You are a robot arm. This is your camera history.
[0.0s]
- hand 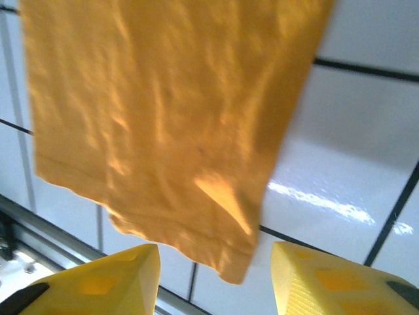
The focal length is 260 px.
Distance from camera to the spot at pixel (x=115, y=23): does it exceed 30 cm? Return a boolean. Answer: False
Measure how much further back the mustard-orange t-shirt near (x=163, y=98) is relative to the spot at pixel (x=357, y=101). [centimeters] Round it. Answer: Approximately 4 cm
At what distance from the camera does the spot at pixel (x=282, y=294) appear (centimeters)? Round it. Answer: Approximately 8 cm
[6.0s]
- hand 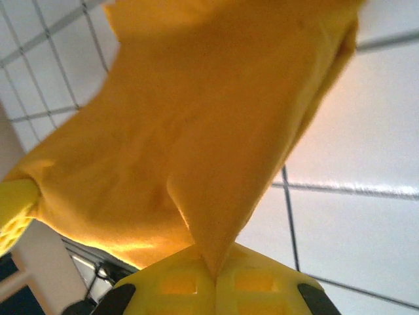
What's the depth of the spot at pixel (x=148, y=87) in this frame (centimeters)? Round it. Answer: Approximately 23 cm
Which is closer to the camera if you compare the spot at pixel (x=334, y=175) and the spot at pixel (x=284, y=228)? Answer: The spot at pixel (x=334, y=175)
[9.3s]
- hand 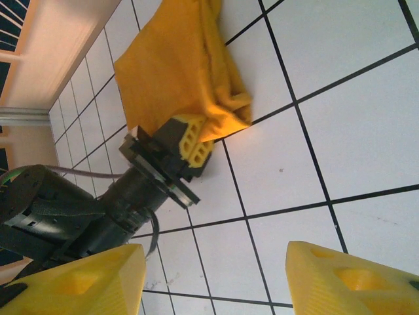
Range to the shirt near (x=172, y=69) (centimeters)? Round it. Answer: Approximately 35 cm
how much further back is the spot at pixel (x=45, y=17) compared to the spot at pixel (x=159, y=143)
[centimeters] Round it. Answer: Approximately 17 cm
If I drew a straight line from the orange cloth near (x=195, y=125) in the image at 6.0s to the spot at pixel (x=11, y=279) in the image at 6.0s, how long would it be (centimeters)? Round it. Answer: Approximately 71 cm
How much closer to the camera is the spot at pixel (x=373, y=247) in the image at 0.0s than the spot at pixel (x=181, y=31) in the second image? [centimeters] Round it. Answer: 7 cm
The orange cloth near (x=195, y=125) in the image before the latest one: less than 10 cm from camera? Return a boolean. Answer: False
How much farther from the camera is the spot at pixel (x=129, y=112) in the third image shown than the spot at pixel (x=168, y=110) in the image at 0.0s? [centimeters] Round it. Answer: 28 cm
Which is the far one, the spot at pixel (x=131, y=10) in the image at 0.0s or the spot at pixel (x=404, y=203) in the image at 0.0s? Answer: The spot at pixel (x=131, y=10) in the image at 0.0s
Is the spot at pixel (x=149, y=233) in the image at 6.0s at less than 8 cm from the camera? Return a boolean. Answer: False
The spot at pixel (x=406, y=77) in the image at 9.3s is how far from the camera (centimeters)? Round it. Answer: Approximately 19 cm
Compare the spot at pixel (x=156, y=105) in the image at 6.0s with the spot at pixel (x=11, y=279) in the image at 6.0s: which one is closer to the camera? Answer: The spot at pixel (x=156, y=105) in the image at 6.0s
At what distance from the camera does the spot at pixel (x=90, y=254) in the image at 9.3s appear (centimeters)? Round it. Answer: Approximately 25 cm
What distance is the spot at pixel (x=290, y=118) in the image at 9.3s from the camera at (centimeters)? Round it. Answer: Approximately 26 cm
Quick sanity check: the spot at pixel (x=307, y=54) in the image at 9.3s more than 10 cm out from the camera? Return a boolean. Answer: True
